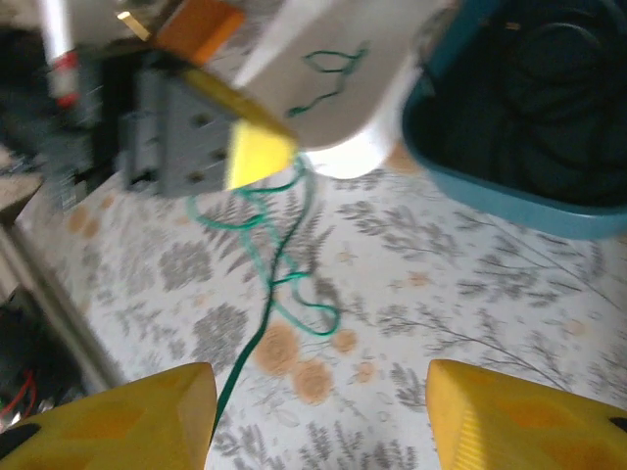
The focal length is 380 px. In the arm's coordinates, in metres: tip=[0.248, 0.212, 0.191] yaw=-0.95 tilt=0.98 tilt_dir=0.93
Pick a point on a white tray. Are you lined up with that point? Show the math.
White tray: pixel (377, 117)
Spot straight below the gripper: (438, 408)
Offset right in the picture ~ -0.002 m
Offset up in the picture ~ 0.181 m
Picture right, in the arm's axes = (cos(yaw), sin(yaw)) = (cos(-0.95), sin(-0.95)) = (0.582, -0.813)
Picture up, in the arm's axes = (-sin(yaw), cos(yaw)) = (0.813, 0.582)
Move = offset right * picture right + offset up * picture up = -0.002 * (0.582, -0.813) + 0.181 * (0.813, 0.582) = (0.146, 0.107) m
Goal = tip + move = (0.248, 0.212) + (0.146, 0.107) = (0.394, 0.319) m
Distance to move = sqrt(0.146**2 + 0.107**2) = 0.181 m
Lined up (within 0.02 m)? 0.181 >= 0.02, so no
